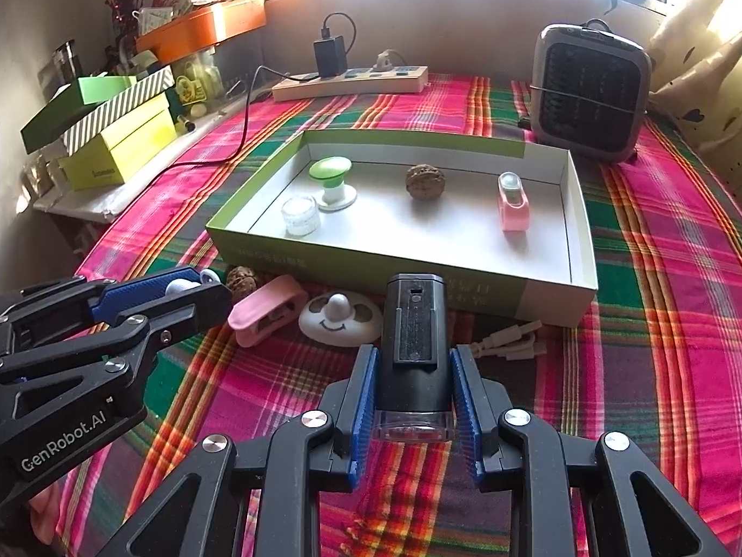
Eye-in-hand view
Would pushing the power strip to the left, as seen from the camera, move it toward the pink-and-mint clip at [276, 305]?
Answer: Yes.
Splitting the picture with one vertical line so the power strip and the pink-and-mint clip land on different sides, which side gets the power strip: left or right?
Answer: Right.
